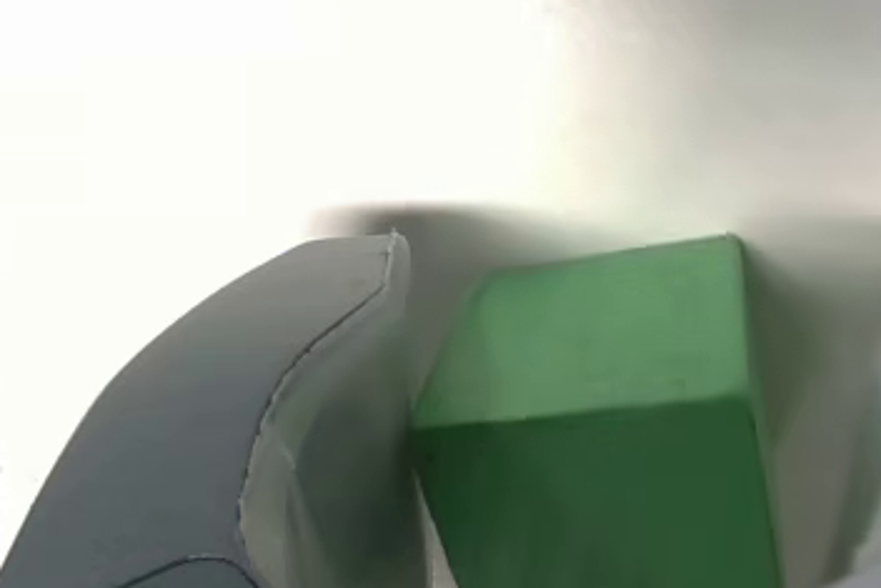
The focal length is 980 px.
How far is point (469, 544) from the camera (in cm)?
12.5
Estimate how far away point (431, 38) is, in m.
0.13
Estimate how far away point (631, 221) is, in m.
0.14
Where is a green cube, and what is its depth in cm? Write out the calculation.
Position in the image: (586, 429)
Endpoints: (419, 468), (761, 425)
Apparent size = sqrt((761 - 419)^2 + (468 - 425)^2) = 345 px
Real size ≈ 4.1 cm
Distance = focal length * real size / apparent size = 980 * 4.1 / 345 = 11.6 cm
